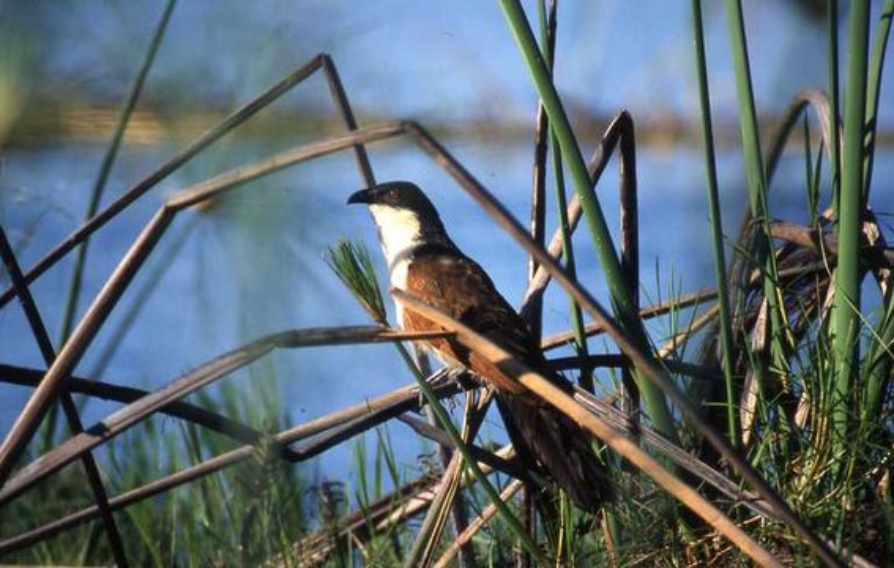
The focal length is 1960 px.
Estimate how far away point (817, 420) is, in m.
1.647
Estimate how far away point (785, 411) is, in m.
1.719
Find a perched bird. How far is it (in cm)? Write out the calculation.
Pixel: (487, 317)
Opposite edges: (377, 185), (598, 507)
Size in the image = sqrt((598 - 377)**2 + (507 - 185)**2) = 391 px
Real size ~ 39.0 cm
Depth = focal length * real size / size in the image = 1960 * 39.0 / 391 = 195.5 cm
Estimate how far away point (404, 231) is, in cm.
235.7
